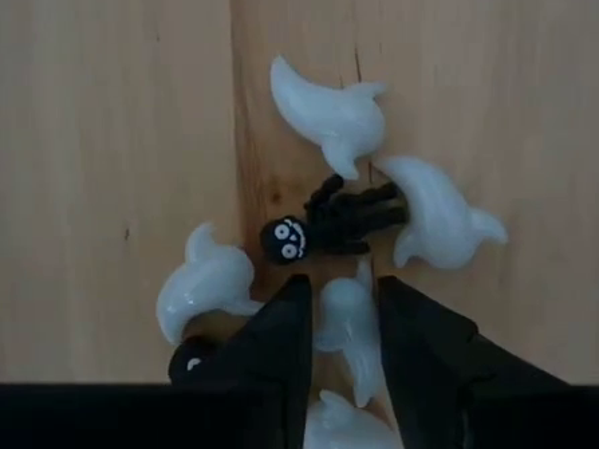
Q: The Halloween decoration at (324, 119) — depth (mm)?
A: 96
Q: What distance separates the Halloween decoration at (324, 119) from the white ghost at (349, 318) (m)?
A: 0.047
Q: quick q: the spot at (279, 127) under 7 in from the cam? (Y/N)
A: Y.
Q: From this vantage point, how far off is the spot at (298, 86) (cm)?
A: 9.8
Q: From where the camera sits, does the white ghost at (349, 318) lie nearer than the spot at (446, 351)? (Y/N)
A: N.
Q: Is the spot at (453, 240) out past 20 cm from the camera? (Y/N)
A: N.
